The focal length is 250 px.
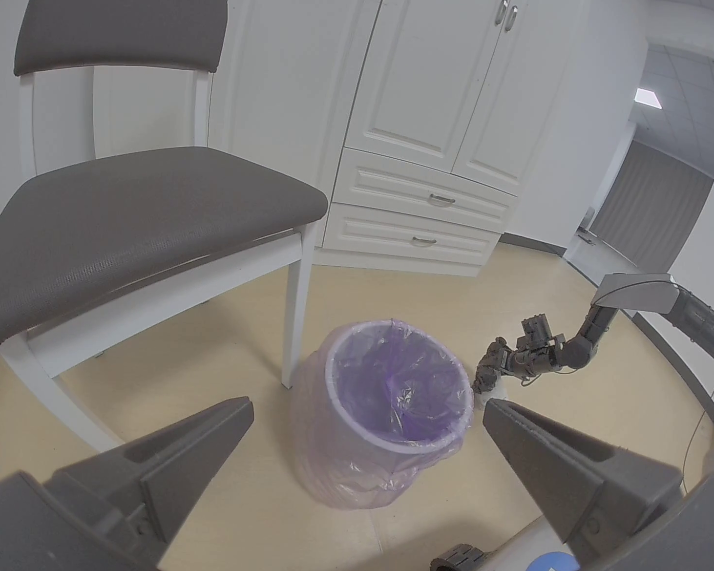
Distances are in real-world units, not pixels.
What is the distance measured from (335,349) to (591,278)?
109.40 inches

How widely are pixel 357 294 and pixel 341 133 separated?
0.529 meters

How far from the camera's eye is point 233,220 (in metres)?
0.210

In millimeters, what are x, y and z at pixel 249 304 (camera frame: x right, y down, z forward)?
(-324, 56, 729)

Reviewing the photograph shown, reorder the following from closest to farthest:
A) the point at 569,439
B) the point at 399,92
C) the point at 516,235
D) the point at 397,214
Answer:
the point at 569,439 → the point at 399,92 → the point at 397,214 → the point at 516,235

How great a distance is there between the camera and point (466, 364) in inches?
28.84

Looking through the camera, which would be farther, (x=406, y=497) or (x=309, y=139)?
(x=309, y=139)

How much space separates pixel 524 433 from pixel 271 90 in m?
0.814

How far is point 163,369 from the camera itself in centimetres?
48.8

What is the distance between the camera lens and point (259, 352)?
60.5 centimetres

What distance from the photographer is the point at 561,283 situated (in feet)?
4.984

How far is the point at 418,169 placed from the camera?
31.20 inches

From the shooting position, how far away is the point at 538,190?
1.596 meters

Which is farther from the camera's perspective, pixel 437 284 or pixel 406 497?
pixel 437 284

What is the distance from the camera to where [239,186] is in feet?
0.889

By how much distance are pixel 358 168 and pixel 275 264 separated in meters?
0.574

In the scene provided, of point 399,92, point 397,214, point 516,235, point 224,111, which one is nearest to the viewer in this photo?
point 224,111

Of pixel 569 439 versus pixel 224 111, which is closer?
pixel 569 439

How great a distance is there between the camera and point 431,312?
2.957 feet

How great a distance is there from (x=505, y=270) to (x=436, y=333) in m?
0.907

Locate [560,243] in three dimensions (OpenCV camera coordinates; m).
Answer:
(1.989, -0.397, 2.025)

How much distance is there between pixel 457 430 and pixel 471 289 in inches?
36.23

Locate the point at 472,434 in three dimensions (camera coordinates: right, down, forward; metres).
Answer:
(0.285, 0.373, 0.540)
